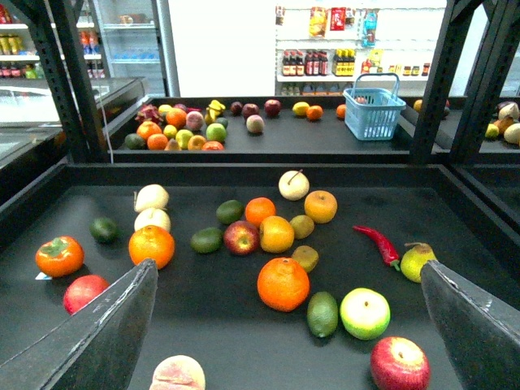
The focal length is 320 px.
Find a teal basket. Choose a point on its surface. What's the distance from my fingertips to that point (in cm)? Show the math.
Where the fingertips would meet: at (285, 271), depth ≈ 10.0 cm
Teal basket: at (372, 119), depth ≈ 138.8 cm
Forward = object depth - fingertip depth = 138.8 - 10.0 = 128.8 cm
Right of the fingertips ≈ 47.6 cm
Down from the fingertips ≈ -36.3 cm
Straight-line distance = √(forward² + right² + down²) = √(128.8² + 47.6² + (-36.3)²) = 142.0 cm
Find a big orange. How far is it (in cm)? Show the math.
Location: (175, 117)
Opposite edges: (167, 112), (185, 122)
Span in pixels = √((185 - 167)² + (122 - 112)²) = 21 px
Real span ≈ 10.1 cm
Depth = focal length × real span / span in pixels = 320 × 10.1 / 21 = 153.9 cm
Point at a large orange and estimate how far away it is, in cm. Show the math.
Location: (282, 283)
Opposite edges: (264, 265), (301, 303)
Span in pixels = √((301 - 264)² + (303 - 265)²) = 53 px
Real span ≈ 9.9 cm
Depth = focal length × real span / span in pixels = 320 × 9.9 / 53 = 59.8 cm
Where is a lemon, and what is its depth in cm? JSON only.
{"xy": [301, 109], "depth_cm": 177.8}
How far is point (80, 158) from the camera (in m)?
1.028
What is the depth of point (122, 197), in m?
1.000
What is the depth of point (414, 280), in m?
0.665
